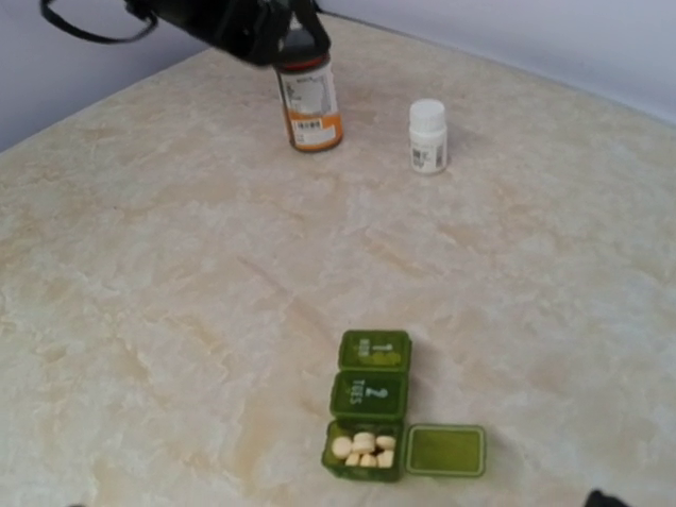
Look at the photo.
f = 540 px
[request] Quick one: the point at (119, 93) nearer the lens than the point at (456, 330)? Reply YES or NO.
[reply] NO
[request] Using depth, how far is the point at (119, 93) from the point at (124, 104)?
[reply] approx. 4.7 centimeters
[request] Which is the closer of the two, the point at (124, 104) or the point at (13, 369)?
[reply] the point at (13, 369)
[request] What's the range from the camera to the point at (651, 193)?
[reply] approx. 41.9 centimeters
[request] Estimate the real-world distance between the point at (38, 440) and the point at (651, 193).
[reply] approx. 50.0 centimeters
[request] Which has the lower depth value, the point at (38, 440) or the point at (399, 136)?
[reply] the point at (38, 440)
